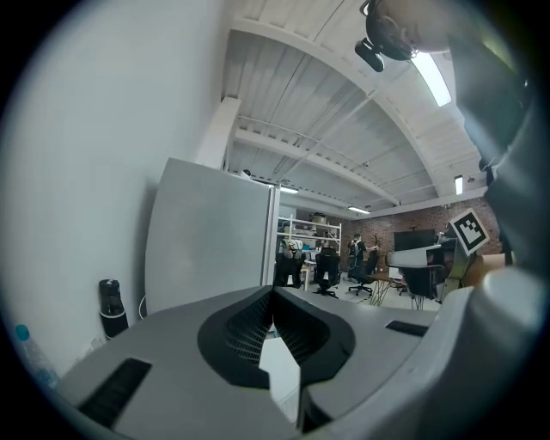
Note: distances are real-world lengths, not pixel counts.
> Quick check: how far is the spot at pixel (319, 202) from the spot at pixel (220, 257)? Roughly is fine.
It comes to 437 cm.
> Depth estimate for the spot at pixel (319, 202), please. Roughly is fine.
I'd estimate 441 cm.
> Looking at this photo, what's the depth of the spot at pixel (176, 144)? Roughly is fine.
I'd say 62 cm.
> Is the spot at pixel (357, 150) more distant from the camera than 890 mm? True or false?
true
